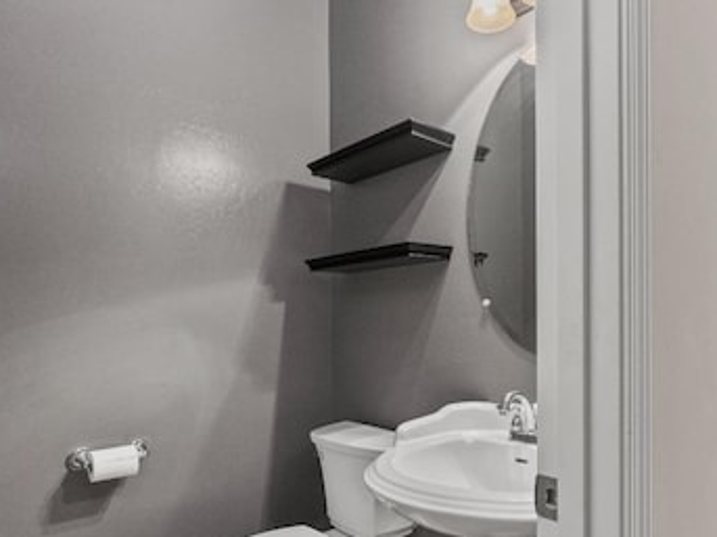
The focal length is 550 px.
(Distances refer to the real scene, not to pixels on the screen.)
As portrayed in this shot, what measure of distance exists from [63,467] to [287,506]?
753 millimetres

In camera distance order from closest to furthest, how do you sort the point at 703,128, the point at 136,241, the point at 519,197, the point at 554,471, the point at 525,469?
the point at 554,471, the point at 703,128, the point at 525,469, the point at 519,197, the point at 136,241

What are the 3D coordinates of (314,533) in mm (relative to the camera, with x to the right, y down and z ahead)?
(-131, 842, 1686)

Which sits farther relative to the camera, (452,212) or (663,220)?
(452,212)

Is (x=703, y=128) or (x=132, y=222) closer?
(x=703, y=128)

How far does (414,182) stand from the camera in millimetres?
1925

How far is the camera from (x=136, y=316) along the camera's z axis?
6.14 ft

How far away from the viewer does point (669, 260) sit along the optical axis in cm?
66

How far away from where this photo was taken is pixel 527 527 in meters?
0.94

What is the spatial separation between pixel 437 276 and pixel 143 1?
1.30 m

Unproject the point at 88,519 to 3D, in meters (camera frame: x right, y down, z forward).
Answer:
(-0.80, 0.77, 1.73)

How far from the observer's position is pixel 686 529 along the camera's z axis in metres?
0.67

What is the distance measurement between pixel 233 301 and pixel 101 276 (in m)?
0.41

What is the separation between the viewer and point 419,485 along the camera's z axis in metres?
1.06

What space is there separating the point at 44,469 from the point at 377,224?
128 cm

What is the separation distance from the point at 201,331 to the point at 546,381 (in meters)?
1.53

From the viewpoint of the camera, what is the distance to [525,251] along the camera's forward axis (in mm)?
1575

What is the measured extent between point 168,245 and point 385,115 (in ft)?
2.89

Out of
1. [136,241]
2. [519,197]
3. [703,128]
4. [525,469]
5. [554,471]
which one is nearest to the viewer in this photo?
[554,471]

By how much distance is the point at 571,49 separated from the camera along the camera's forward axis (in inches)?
25.9

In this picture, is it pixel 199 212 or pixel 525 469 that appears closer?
pixel 525 469

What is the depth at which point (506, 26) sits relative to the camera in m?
1.66

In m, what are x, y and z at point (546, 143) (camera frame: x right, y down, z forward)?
(0.24, -0.16, 0.68)
